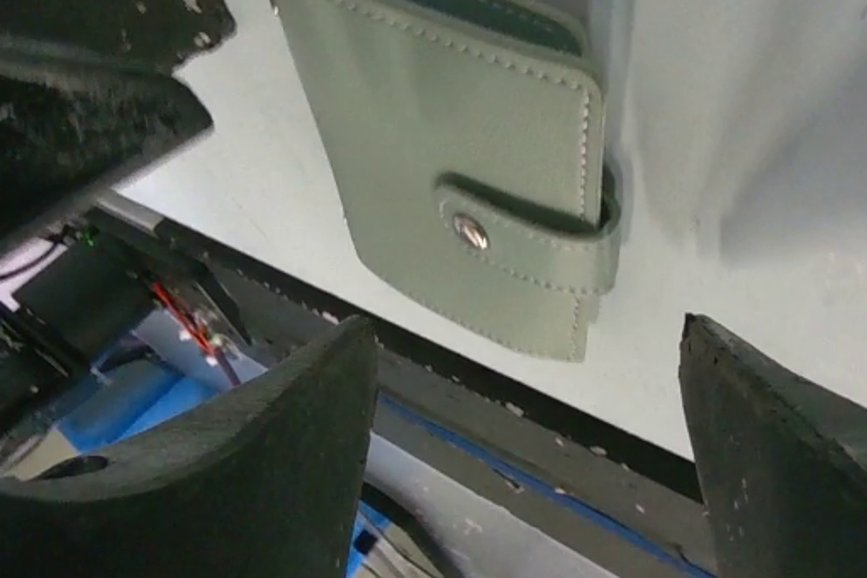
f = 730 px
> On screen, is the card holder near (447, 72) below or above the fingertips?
Above.
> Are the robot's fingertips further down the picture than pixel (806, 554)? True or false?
False.
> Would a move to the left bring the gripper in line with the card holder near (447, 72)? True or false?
True.
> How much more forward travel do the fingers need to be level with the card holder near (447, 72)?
~2.7cm.
